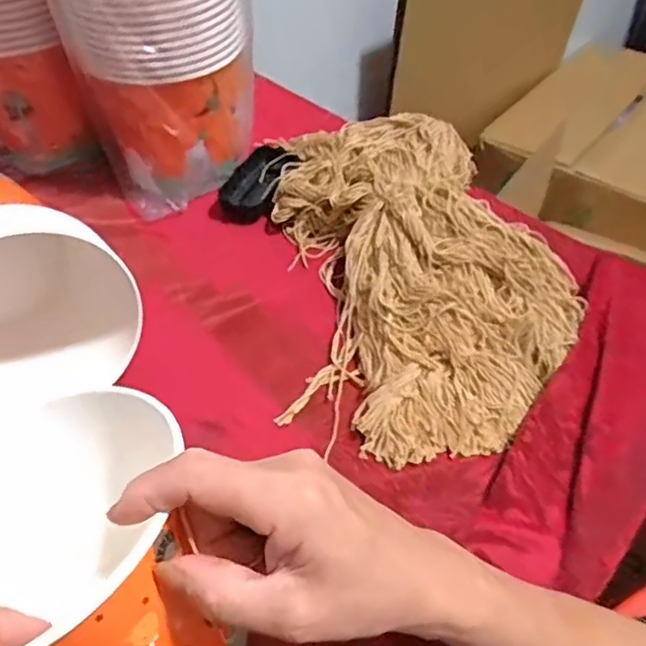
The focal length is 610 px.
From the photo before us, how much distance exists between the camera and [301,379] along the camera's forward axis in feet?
1.697

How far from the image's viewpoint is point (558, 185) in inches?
57.74

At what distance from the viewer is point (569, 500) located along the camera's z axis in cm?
42.6

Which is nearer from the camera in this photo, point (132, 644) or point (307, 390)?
point (132, 644)

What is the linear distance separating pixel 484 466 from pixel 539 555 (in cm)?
7.4

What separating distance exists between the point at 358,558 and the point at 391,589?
0.020 metres

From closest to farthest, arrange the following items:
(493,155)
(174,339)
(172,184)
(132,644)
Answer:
1. (132,644)
2. (174,339)
3. (172,184)
4. (493,155)

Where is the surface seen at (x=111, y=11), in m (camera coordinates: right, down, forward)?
(-0.182, -0.264, 0.554)

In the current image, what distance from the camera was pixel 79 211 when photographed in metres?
0.660

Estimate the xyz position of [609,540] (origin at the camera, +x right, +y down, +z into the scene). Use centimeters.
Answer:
(20.0, 15.2, 41.0)

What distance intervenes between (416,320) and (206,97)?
319 mm

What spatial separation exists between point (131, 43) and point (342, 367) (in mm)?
346

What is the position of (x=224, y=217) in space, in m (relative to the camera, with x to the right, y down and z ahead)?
(-0.106, -0.111, 0.668)

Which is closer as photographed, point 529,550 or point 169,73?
point 529,550

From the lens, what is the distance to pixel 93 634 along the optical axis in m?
0.218

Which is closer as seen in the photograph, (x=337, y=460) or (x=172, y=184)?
(x=337, y=460)

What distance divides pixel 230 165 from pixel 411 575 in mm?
555

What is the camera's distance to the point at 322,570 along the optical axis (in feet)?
0.729

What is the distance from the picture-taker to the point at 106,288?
1.826 feet

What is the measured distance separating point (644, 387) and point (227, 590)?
0.393 meters

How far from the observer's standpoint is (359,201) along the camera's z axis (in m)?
0.609

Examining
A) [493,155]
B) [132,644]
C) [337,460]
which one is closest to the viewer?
[132,644]

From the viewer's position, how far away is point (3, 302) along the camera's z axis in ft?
1.707
